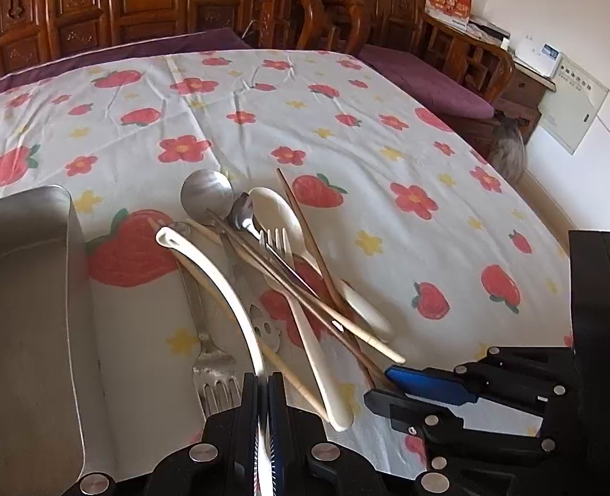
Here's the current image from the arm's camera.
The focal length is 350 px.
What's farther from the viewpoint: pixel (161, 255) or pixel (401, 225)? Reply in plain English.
Pixel (401, 225) is the farther one.
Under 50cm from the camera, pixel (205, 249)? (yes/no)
yes
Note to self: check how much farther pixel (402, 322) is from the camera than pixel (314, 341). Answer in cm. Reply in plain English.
4.3cm.
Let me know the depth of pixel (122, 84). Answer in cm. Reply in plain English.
Pixel (122, 84) sits about 44.1cm away.
